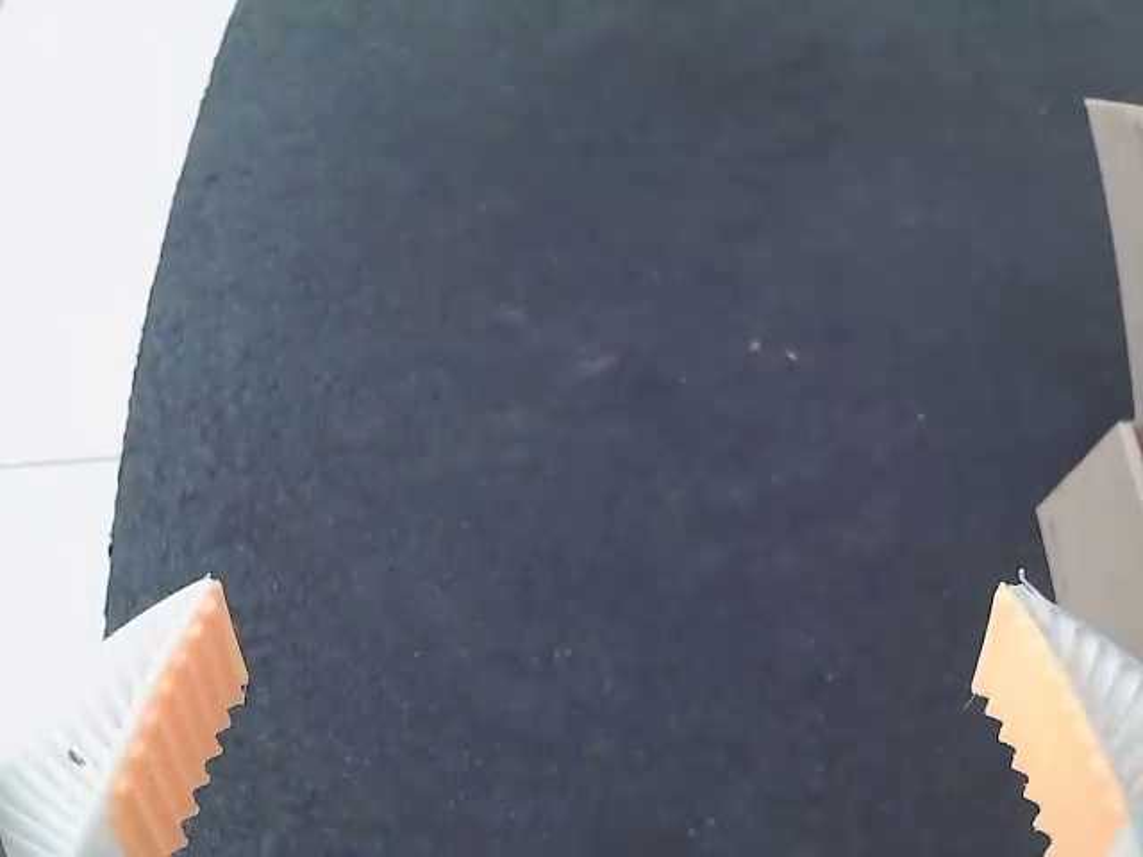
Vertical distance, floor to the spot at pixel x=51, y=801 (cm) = 27.7
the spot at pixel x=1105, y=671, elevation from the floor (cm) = 26.4
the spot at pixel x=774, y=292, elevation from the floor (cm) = 0.0
